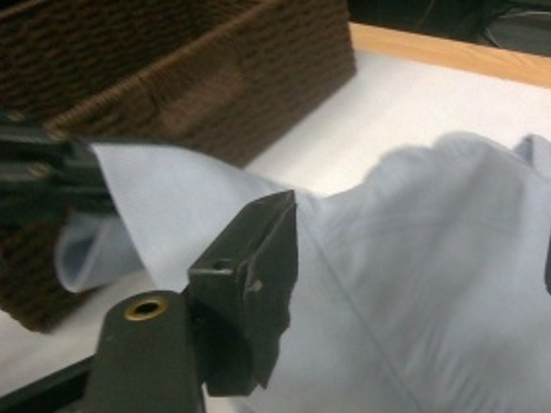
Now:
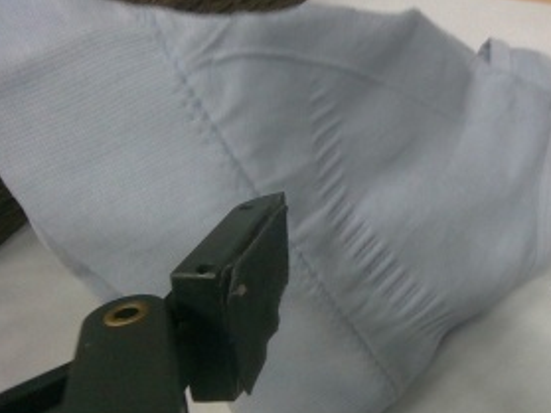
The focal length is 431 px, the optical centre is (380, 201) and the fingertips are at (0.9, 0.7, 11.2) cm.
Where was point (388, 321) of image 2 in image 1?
[453, 409]
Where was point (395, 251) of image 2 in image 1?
[461, 355]
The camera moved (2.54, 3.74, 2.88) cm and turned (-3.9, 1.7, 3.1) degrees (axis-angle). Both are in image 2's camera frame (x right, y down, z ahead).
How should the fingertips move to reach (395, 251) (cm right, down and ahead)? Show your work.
In image 1: (461, 355)
Lens distortion: small
With the camera's turn undone = (461, 355) rotated by (3.9, -1.7, -3.1) degrees = (453, 318)
Shift in y = 318 - 251 = 67 px
Pixels from centre = 318 - 201 = 117 px
Depth = (focal length * move down - pixels from centre * move ahead) / shift = (431 * 3.74 - 117 * 2.88) / 67 = (1611.94 - 336.96) / 67 = 1274.98 / 67 = 19.0 cm
Right of the camera = (x - centre x) * depth / focal length = (395 - 380) * 19.0 / 431 = 0.7 cm
Down from the camera = (y - centre y) * depth / focal length = (251 - 201) * 19.0 / 431 = 2.2 cm
From the fingertips = (right, down, depth) - fingertips = (0.7, 2.2, 19.0) - (0.9, 0.7, 11.2) = (-0.2, 1.5, 7.8) cm
If I closed now, would that point be between the fingertips? no
